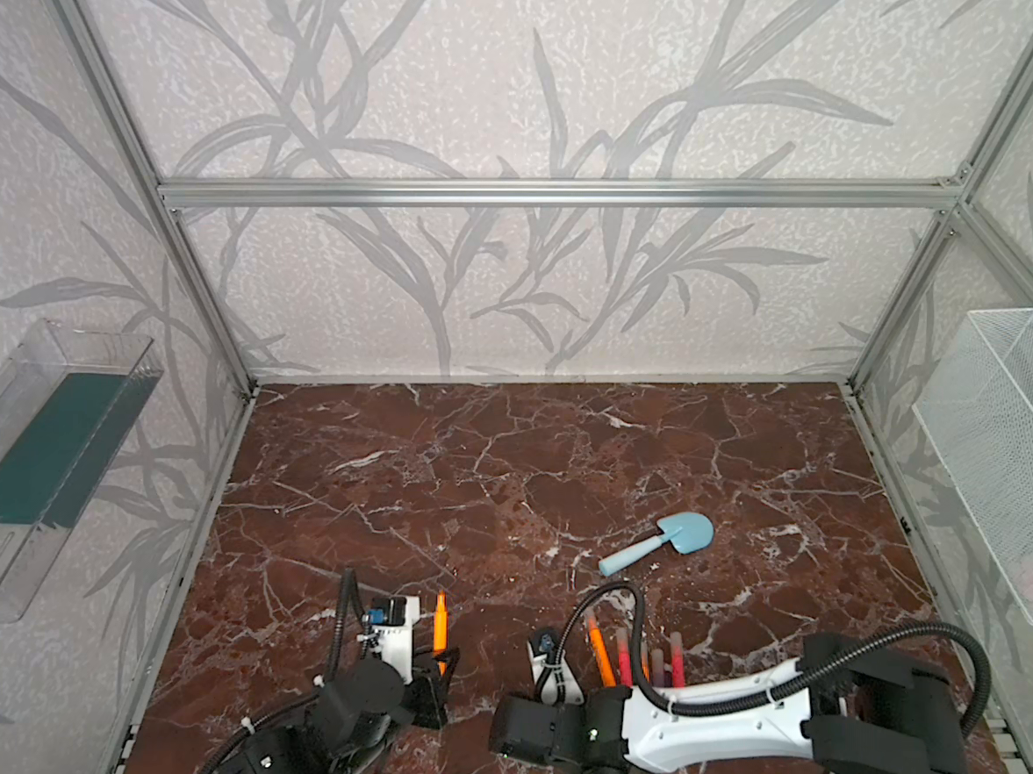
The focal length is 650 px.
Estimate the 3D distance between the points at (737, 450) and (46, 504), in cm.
98.3
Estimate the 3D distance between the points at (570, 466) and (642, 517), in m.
0.152
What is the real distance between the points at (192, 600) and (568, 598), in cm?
55.6
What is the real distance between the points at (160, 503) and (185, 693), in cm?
30.5
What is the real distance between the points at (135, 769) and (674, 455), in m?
0.903
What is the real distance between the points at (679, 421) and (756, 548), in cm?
27.5
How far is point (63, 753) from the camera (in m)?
0.801
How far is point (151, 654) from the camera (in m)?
0.948
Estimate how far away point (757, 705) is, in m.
0.489
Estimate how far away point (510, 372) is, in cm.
127.1
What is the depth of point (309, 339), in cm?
120.7
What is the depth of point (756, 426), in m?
1.173
